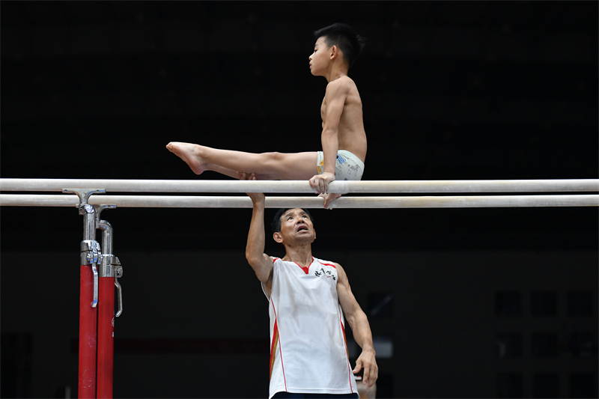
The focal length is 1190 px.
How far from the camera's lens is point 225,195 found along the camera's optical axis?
710 inches

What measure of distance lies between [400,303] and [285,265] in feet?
64.7

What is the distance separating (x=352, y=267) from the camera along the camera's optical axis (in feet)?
88.2

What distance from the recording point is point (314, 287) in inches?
271

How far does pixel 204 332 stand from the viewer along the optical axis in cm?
2659

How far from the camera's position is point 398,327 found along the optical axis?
26344mm

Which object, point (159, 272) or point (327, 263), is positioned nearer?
point (327, 263)

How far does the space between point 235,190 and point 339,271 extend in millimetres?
1348

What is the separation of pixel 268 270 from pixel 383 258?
65.9 feet

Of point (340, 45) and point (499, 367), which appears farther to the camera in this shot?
point (499, 367)

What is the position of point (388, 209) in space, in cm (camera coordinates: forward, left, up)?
(2866, -215, -25)

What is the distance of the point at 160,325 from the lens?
26.3 meters

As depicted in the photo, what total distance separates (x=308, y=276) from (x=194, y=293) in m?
20.0

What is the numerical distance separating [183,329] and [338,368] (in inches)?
789

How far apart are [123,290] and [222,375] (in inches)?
114

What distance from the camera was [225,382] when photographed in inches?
1025

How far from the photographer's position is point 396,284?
1047 inches

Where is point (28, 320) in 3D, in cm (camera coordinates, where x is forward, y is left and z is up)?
(2619, 593, -264)

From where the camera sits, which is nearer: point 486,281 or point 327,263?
point 327,263

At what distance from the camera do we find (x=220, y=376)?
26125 millimetres

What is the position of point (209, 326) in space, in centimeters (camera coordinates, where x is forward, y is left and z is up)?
(2659, 201, -283)
